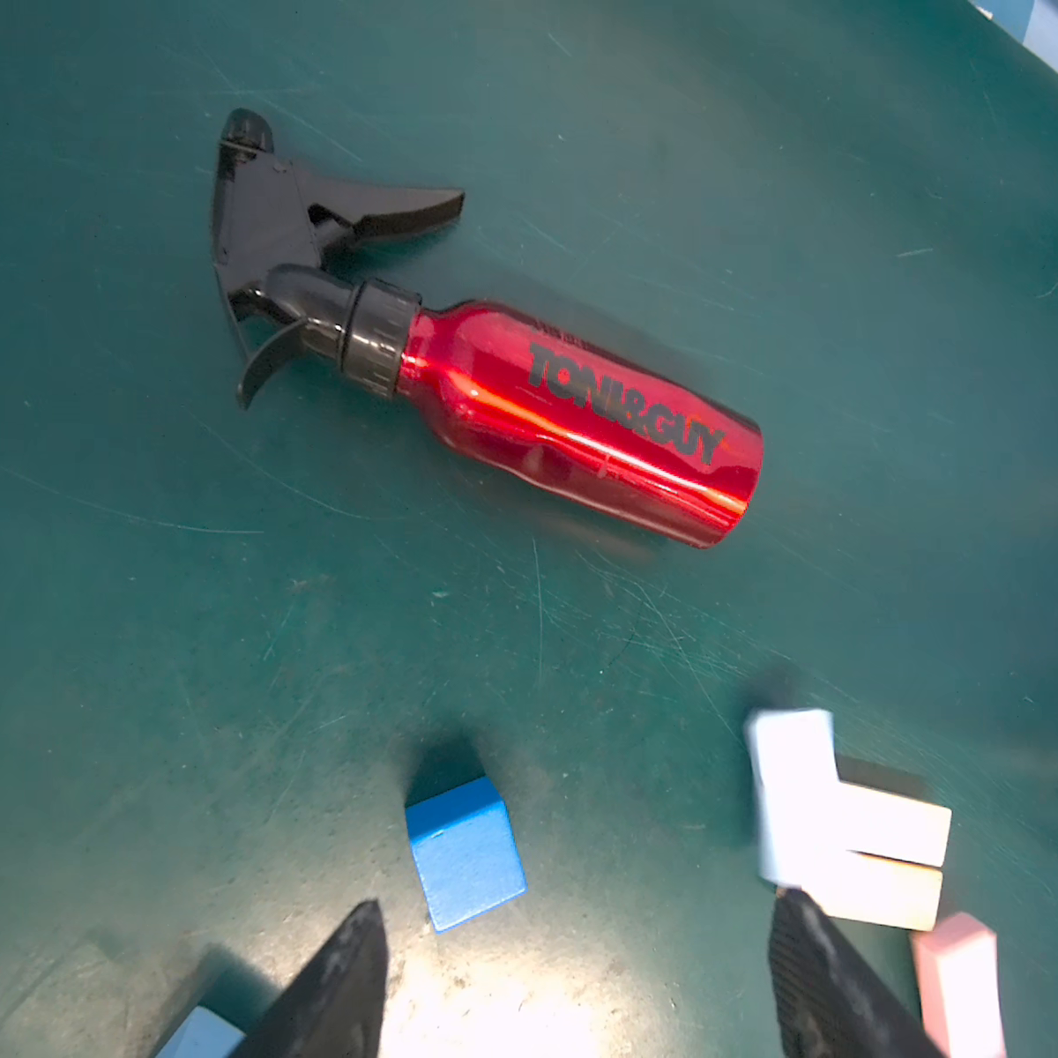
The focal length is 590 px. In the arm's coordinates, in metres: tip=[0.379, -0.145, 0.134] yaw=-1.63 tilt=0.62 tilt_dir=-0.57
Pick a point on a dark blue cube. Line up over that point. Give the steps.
Dark blue cube: at (465, 852)
Spot straight below the gripper: (455, 756)
Gap right in the image ≈ -0.001 m
Gap up in the image ≈ -0.021 m
Image right, in the arm's axes = (cos(yaw), sin(yaw)) = (cos(-1.63), sin(-1.63)) = (-0.059, -0.998)
Image up, in the arm's axes = (-sin(yaw), cos(yaw)) = (0.998, -0.059)
Move = gap right × image right + gap up × image up = -0.001 × (-0.059, -0.998) + (-0.021) × (0.998, -0.059) = (-0.021, 0.002) m
New position = tip + move = (0.379, -0.145) + (-0.021, 0.002) = (0.358, -0.143) m
Length of the move = √((-0.021)² + 0.002²) = 0.021 m
Lined up before moving (within 0.02 m)? 0.021 ≥ 0.02, so no
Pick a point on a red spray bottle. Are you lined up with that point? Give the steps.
Red spray bottle: at (567, 413)
Spot straight below the gripper: (455, 756)
Gap right in the image ≈ 0.024 m
Gap up in the image ≈ 0.103 m
Image right, in the arm's axes = (cos(yaw), sin(yaw)) = (cos(-1.63), sin(-1.63)) = (-0.059, -0.998)
Image up, in the arm's axes = (-sin(yaw), cos(yaw)) = (0.998, -0.059)
Move = gap right × image right + gap up × image up = 0.024 × (-0.059, -0.998) + 0.103 × (0.998, -0.059) = (0.101, -0.030) m
New position = tip + move = (0.379, -0.145) + (0.101, -0.030) = (0.480, -0.175) m
Length of the move = √(0.101² + (-0.030)²) = 0.105 m
Lined up (within 0.02 m)? 0.105 ≥ 0.02, so no
